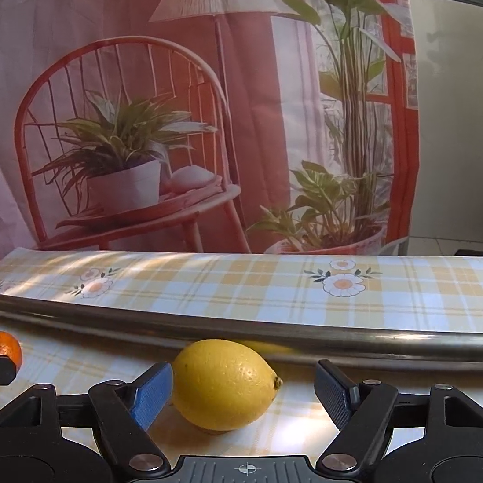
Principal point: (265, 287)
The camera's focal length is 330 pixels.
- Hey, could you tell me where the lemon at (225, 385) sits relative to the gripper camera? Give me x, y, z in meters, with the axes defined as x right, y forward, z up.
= [-0.010, 0.166, -0.050]
